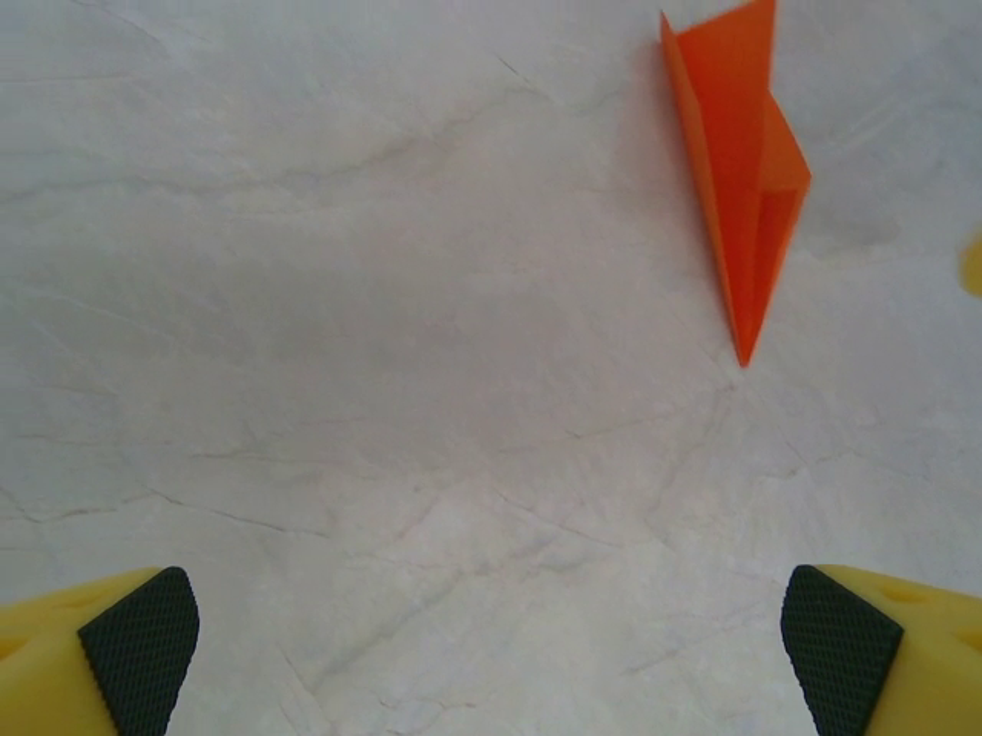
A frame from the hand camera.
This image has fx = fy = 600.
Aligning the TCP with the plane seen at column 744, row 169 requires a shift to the right.
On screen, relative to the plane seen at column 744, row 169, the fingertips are lower.
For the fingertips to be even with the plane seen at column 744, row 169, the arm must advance 25.0 cm.
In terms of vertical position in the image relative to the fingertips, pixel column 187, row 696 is further down.
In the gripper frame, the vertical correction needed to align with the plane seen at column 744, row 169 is 3.1 cm up.
